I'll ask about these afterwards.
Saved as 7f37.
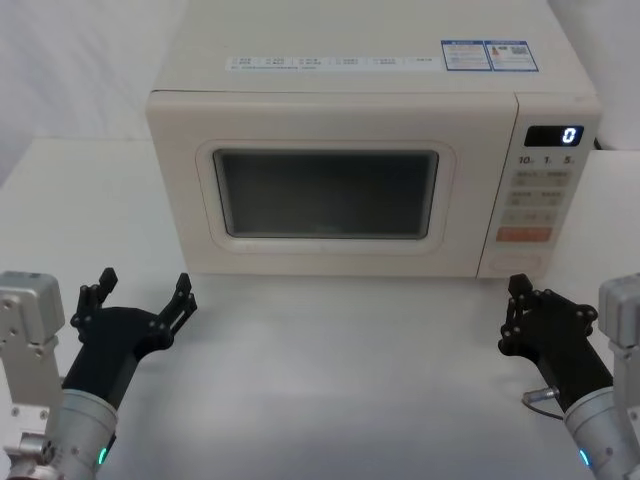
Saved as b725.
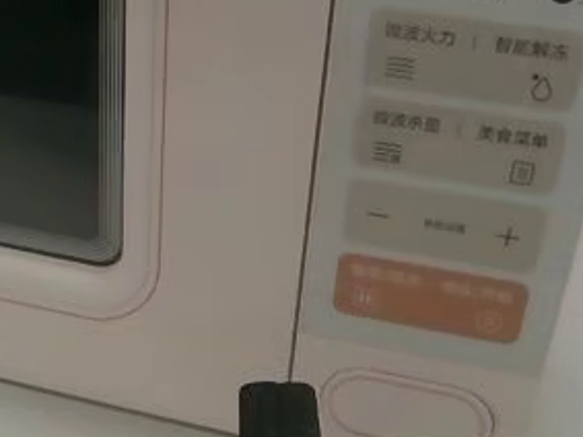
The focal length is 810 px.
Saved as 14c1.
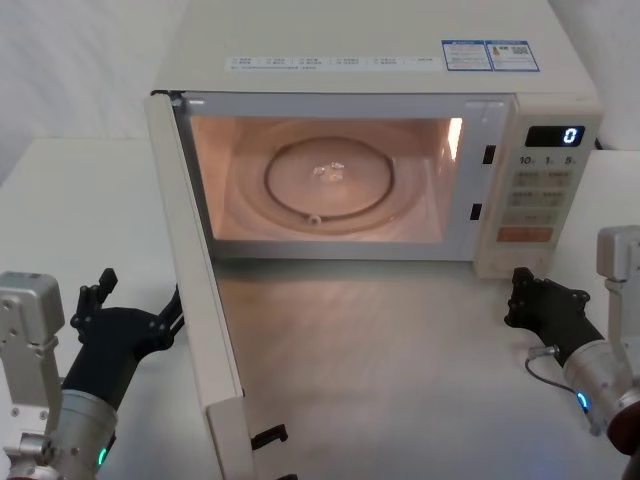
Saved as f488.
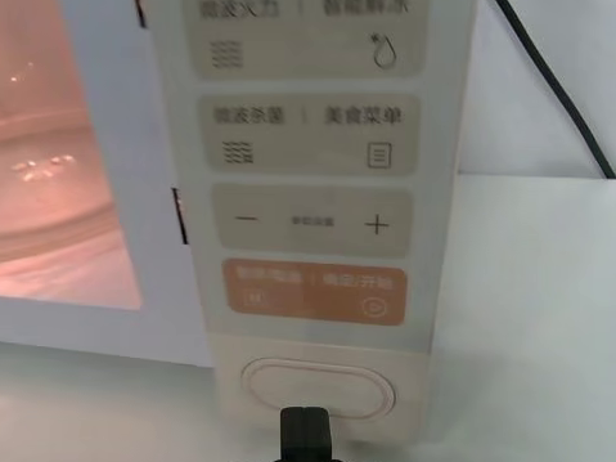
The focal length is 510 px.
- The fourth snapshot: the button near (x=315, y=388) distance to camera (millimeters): 186
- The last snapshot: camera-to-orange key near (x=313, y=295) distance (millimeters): 163
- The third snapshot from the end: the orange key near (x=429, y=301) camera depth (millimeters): 264
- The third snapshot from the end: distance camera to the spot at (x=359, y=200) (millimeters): 252
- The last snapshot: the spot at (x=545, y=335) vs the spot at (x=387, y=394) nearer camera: spot at (x=387, y=394)
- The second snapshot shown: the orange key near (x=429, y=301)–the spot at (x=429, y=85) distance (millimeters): 72
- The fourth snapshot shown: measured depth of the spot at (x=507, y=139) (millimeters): 426
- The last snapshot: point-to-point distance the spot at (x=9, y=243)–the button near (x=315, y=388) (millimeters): 188
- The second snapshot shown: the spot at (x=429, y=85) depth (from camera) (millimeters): 231
